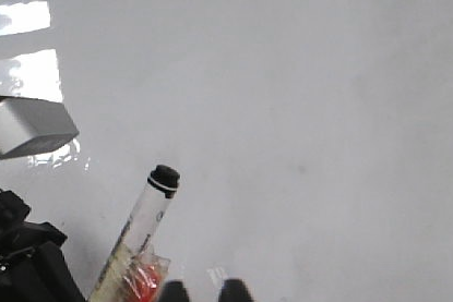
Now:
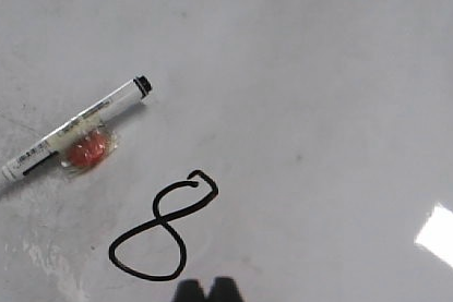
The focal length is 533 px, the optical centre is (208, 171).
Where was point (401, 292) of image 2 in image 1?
out of view
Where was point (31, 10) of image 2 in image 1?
[139, 177]
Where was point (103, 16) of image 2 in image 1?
[212, 178]
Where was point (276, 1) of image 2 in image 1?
[420, 134]
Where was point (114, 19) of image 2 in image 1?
[224, 179]
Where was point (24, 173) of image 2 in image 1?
out of view
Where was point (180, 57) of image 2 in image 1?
[307, 227]
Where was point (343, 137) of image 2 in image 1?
out of view
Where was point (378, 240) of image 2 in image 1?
out of view
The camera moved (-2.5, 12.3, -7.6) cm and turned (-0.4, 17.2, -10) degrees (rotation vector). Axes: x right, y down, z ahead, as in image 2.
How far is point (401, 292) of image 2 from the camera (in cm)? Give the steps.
In image 1: out of view, so can't triangulate
Depth ≈ 29.9 cm
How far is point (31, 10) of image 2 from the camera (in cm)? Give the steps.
In image 1: (139, 177)
Lens distortion: small
With the camera's turn undone = (139, 177) rotated by (0.4, -17.2, 10) degrees = (-35, 146)
Disparity in y = 146 - 10 = 136 px
Pixels from centre = 146 - 171 = -25 px
Depth = (focal length · move down - pixels from centre · move ahead) / disparity = (533 · 12.3 - (-25) · (-7.6)) / 136 = (6555.9 - 190) / 136 = 6365.9 / 136 = 46.8 cm
